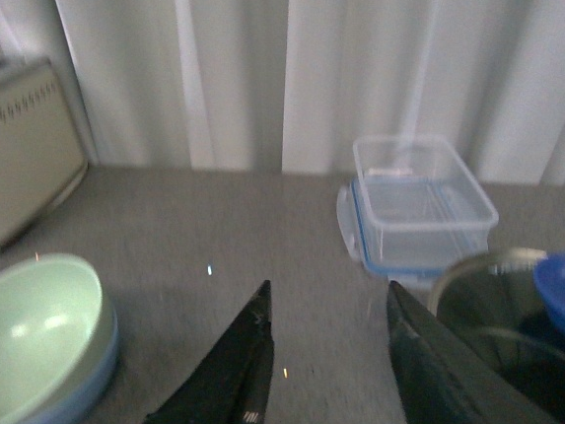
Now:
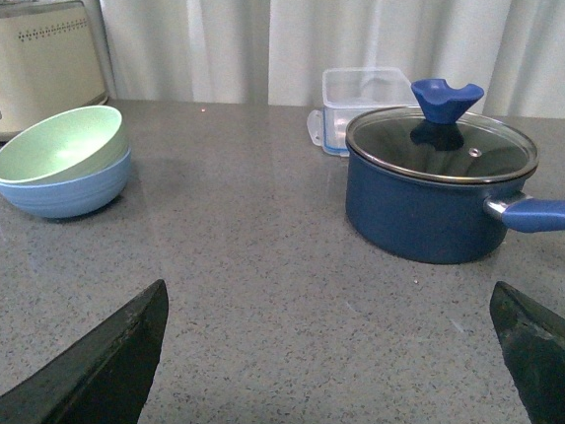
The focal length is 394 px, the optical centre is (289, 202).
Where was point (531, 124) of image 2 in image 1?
out of view
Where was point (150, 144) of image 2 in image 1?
[142, 254]
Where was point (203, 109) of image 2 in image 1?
[205, 184]
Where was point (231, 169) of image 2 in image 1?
hidden
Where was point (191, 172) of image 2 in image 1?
[199, 314]
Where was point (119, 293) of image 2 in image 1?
out of view
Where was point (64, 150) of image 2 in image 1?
[26, 314]
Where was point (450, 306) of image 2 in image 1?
out of view
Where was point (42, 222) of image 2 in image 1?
out of view
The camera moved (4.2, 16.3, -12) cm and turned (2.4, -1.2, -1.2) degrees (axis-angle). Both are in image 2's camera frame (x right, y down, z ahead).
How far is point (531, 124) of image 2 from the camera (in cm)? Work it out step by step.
In image 1: out of view, so can't triangulate
Depth by eye ~ 64.6 cm
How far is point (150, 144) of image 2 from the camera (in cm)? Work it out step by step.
In image 1: (142, 254)
Lens distortion: small
Corrected for the turn = (142, 254) rotated by (-2.4, 1.2, 1.2) degrees = (149, 267)
Disparity in y = 267 - 144 = 123 px
Pixels from centre = 267 - 202 = 65 px
Depth = (focal length * move down - pixels from centre * move ahead) / disparity = (394 * 16.3 - 65 * (-12)) / 123 = (6422.2 - (-780)) / 123 = 7202.2 / 123 = 58.6 cm
